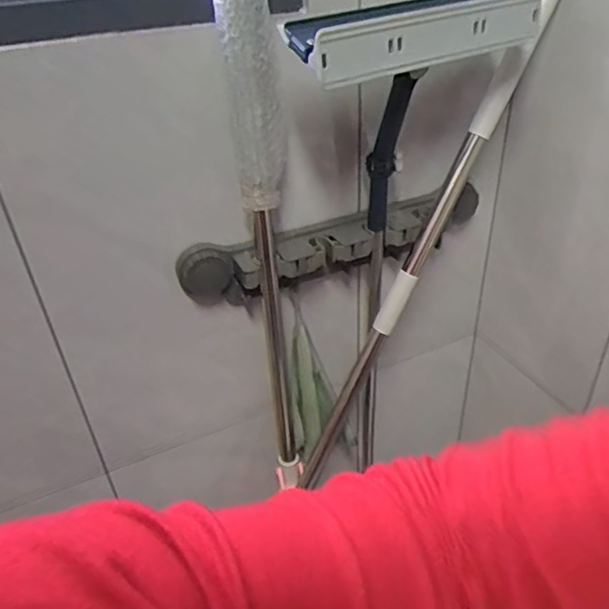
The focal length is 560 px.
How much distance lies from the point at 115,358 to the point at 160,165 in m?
0.249

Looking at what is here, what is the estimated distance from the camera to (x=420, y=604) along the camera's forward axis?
25.0 centimetres

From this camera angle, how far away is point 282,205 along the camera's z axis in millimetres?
679

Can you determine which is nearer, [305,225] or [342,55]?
[342,55]

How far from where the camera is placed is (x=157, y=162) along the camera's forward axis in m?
0.661

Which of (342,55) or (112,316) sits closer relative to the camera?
(342,55)

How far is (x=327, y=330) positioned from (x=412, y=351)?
0.574 ft

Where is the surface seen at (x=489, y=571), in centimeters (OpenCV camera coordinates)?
(8.6, 12.4, 26.1)

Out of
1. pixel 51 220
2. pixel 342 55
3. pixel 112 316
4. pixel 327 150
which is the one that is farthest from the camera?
pixel 327 150

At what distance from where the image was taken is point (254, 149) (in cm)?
60.8

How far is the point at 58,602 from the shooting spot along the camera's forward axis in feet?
0.600

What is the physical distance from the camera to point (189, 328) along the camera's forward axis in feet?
2.465

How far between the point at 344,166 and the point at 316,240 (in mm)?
143

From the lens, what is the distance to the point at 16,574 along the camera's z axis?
0.605ft

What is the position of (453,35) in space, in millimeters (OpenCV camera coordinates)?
(147, -265, 557)

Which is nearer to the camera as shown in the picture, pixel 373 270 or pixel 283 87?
pixel 283 87

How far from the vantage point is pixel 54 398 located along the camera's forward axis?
726 millimetres

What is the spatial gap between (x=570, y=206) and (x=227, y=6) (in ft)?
1.630

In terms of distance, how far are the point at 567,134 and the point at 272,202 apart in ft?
1.278

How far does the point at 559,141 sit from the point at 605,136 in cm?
7.8

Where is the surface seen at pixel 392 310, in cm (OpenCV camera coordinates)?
(11.9, 0.8, 76.1)

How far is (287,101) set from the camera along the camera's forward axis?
62.7 centimetres

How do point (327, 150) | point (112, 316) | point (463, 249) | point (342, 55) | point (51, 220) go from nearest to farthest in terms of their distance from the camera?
point (342, 55) < point (51, 220) < point (112, 316) < point (327, 150) < point (463, 249)
